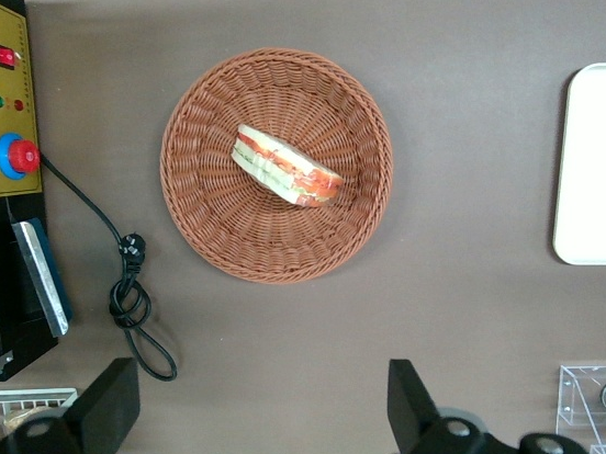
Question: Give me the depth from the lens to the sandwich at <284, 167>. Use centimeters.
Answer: 47.6 centimeters or so.

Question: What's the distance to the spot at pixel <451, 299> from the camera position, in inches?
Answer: Estimated at 24.0 inches.

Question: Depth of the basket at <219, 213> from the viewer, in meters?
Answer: That's 0.585 meters.

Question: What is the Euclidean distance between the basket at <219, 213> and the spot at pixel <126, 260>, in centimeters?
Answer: Close to 14.7 centimeters.

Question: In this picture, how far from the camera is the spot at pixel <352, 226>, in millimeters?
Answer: Somewhere near 558 millimeters.

